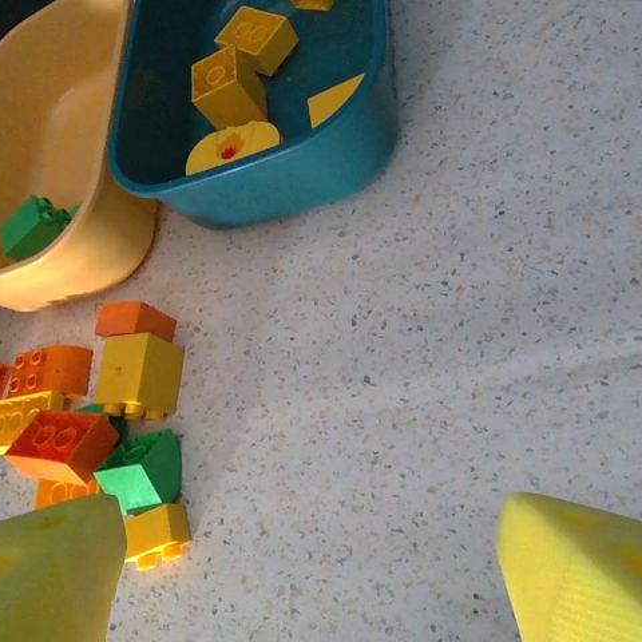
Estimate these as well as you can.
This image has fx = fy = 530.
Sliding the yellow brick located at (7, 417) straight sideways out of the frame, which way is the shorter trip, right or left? left
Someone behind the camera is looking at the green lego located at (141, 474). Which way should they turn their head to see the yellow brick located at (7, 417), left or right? left
